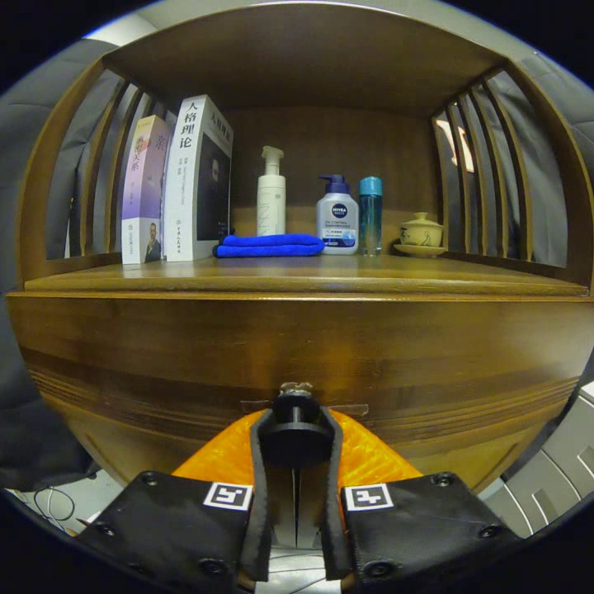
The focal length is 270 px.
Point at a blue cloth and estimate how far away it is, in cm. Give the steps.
Position in the image: (291, 244)
Opposite edges: (216, 246), (323, 244)
Size in the image = sqrt((323 - 216)^2 + (246 - 244)^2) = 107 px
True size ≈ 13.4 cm
Distance = focal length * true size / size in the image = 270 * 13.4 / 107 = 33.8 cm
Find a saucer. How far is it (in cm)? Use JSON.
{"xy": [419, 250], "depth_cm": 38.5}
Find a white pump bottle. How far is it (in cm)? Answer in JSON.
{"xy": [269, 182], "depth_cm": 35.4}
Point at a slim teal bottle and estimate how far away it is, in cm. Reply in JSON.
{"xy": [368, 184], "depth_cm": 35.8}
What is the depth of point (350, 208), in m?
0.360
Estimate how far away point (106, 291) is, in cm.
15.4
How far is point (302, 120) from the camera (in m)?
0.412
